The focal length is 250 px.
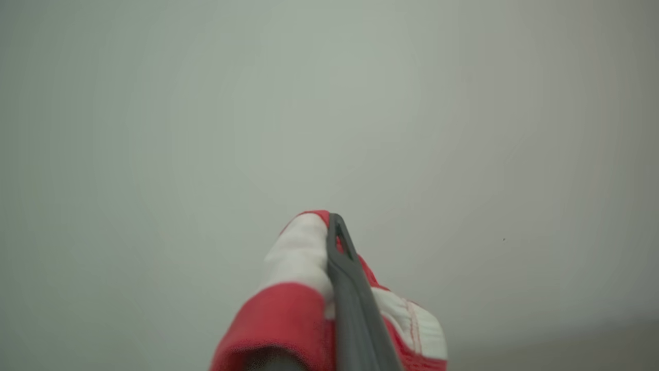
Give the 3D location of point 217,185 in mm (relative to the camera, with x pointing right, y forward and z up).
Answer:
(-259, 588, 48)

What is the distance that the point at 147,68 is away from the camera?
55.7 centimetres

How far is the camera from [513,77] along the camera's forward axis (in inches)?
21.93

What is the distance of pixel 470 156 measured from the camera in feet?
1.903

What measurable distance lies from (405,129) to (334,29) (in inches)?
10.72

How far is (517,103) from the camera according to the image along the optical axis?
1.849 ft

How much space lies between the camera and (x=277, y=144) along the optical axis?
58.1 cm

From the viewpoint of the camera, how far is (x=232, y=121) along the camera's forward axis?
574 millimetres

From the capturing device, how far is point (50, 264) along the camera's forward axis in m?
0.596

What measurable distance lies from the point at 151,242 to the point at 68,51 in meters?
0.487

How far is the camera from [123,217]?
59.1 centimetres

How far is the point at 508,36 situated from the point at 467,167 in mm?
310

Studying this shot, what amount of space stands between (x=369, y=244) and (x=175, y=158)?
49.8 centimetres

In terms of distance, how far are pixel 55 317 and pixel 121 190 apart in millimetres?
385

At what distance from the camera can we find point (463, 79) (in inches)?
22.08

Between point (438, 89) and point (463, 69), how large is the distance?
73 mm

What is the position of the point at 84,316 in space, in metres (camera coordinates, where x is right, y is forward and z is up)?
(-0.613, 0.605, -0.278)

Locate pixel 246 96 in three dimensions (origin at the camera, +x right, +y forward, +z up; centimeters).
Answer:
(-18.4, 56.8, 24.9)
